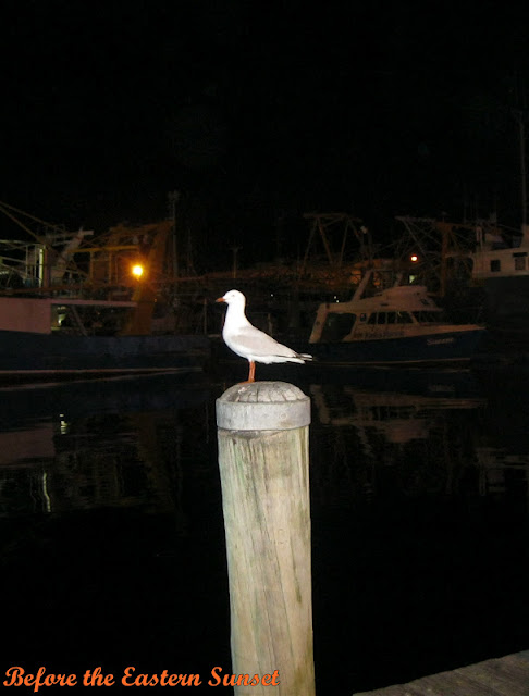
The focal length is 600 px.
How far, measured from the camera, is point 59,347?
27844 mm

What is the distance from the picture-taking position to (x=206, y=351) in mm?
33906

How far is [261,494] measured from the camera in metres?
2.69

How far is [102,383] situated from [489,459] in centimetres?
2056

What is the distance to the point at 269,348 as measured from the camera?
4.54 m

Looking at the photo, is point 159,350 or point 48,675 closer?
point 48,675

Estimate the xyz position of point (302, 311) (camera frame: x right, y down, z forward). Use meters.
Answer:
(4.06, -3.94, 65.12)

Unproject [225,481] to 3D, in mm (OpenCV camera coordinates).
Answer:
(-178, 614, 2775)

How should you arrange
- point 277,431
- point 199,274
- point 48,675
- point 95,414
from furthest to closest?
point 199,274
point 95,414
point 48,675
point 277,431

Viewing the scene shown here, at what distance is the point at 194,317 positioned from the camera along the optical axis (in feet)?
200

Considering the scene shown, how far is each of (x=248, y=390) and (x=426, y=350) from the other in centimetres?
2951

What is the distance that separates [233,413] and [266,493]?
381 millimetres

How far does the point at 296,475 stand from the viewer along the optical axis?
2.74 metres

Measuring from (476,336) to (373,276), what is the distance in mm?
19815

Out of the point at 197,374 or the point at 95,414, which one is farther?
the point at 197,374

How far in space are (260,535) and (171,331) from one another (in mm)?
46306

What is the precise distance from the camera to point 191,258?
208 feet

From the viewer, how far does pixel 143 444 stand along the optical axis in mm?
12250

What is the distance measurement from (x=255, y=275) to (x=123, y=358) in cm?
2623

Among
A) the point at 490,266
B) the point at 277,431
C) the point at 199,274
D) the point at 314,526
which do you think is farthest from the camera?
the point at 199,274

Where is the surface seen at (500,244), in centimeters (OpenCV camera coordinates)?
(1612, -711, 4125)

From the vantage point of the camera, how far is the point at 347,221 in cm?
4934

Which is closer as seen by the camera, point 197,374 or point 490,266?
point 197,374
